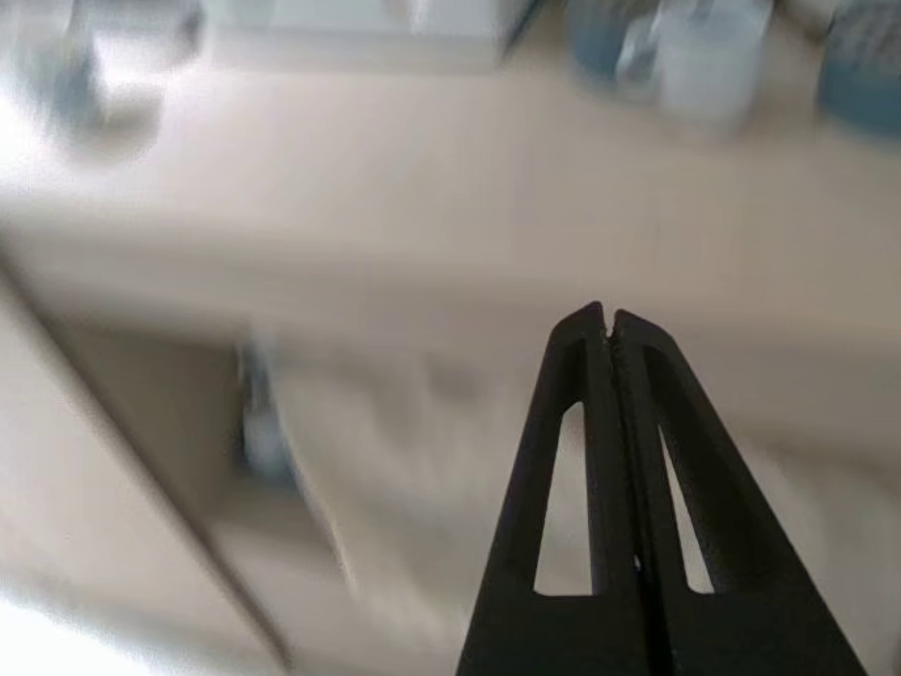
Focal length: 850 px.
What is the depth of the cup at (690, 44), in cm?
55.8
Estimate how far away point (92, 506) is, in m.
1.00
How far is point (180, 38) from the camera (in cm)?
74.9
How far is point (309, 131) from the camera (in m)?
0.64
